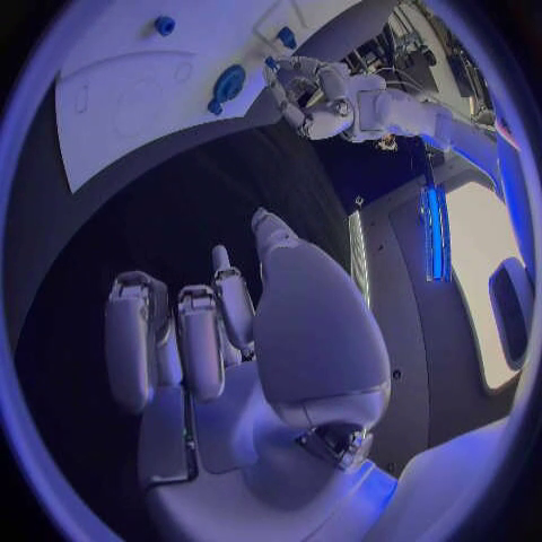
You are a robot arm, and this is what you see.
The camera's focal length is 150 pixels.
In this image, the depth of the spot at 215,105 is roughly 18.7 centimetres.
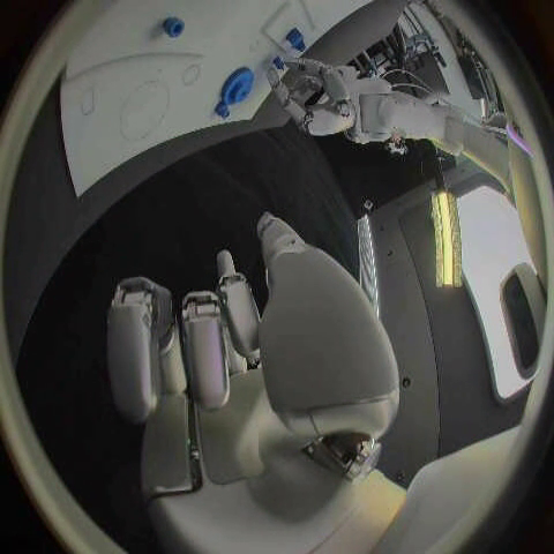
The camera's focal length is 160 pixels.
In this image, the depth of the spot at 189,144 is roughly 23.5 centimetres.
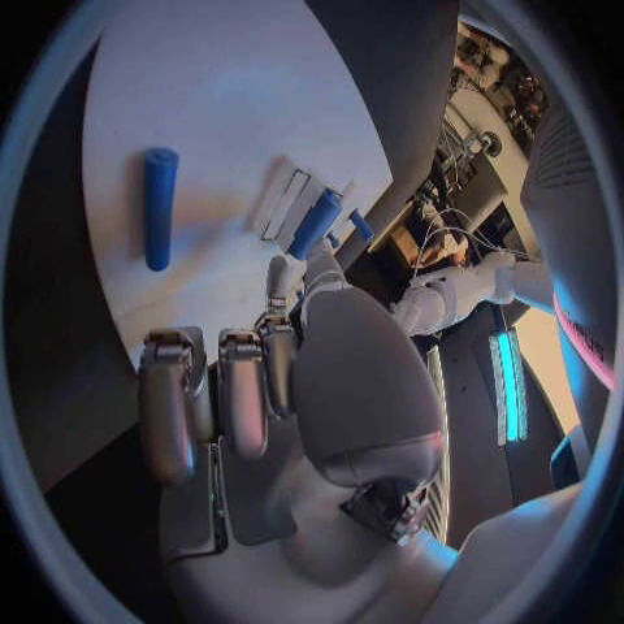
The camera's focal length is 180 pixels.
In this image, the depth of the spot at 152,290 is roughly 9.4 centimetres.
